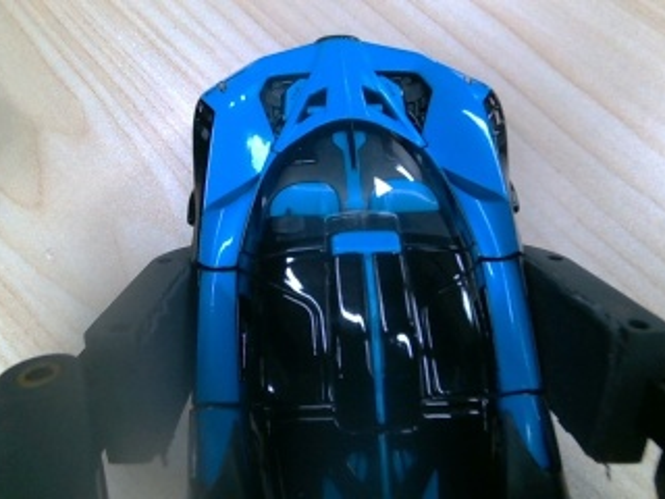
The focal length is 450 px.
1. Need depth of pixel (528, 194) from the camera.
That's 11.8 cm.
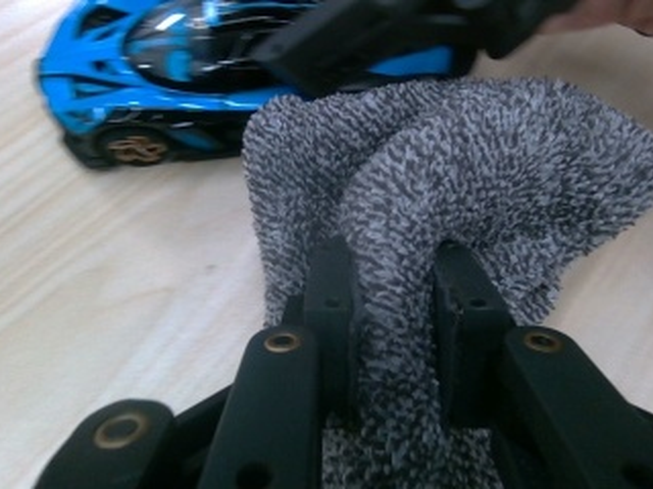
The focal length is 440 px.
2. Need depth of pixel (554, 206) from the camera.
That's 8.7 cm.
